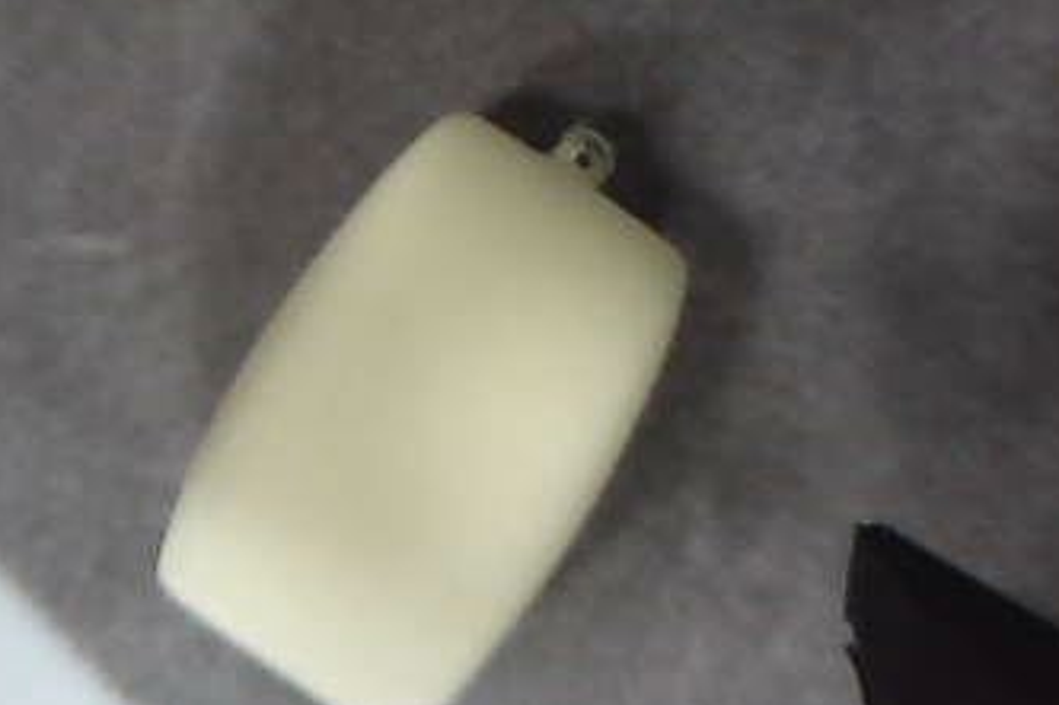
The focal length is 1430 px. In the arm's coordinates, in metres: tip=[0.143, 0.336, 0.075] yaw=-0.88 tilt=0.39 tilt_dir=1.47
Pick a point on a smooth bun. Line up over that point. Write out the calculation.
Smooth bun: at (432, 419)
Spot straight below the gripper: (433, 508)
Offset right in the picture: about 0.000 m
Offset up in the picture: about 0.009 m
Picture right, in the arm's axes = (cos(yaw), sin(yaw)) = (cos(-0.88), sin(-0.88)) = (0.637, -0.771)
Picture up, in the arm's axes = (-sin(yaw), cos(yaw)) = (0.771, 0.637)
Move = offset right * picture right + offset up * picture up = 0.000 * (0.637, -0.771) + 0.009 * (0.771, 0.637) = (0.007, 0.006) m
Target = tip + move = (0.143, 0.336) + (0.007, 0.006) = (0.150, 0.342) m
Distance to move = sqrt(0.007^2 + 0.006^2) = 0.009 m
Lined up already (within 0.02 m)? 0.009 < 0.02, so yes
